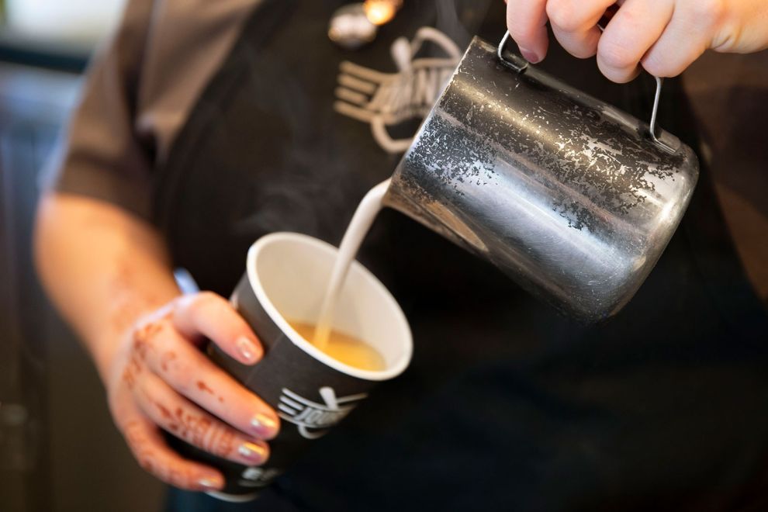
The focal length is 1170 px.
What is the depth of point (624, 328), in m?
0.586
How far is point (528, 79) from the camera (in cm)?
47.4
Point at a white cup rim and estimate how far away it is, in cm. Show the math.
Location: (303, 342)
Endpoints: (249, 249), (403, 370)
Size in the image = sqrt((403 - 249)**2 + (370 - 249)**2) = 196 px
True size ~ 8.7 cm
Depth = focal length * true size / size in the image = 1170 * 8.7 / 196 = 51.9 cm
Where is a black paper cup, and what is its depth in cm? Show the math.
Location: (295, 358)
Endpoints: (256, 496), (335, 249)
Size in the image = sqrt((335 - 256)**2 + (496 - 249)**2) = 259 px
True size ~ 12.1 cm
Depth = focal length * true size / size in the image = 1170 * 12.1 / 259 = 54.7 cm
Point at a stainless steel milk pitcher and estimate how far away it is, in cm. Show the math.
Location: (545, 183)
Endpoints: (424, 120), (666, 243)
Size in the image = sqrt((666 - 424)**2 + (243 - 120)**2) = 271 px
True size ~ 10.8 cm
Depth = focal length * true size / size in the image = 1170 * 10.8 / 271 = 46.6 cm
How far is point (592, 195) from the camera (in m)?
0.457
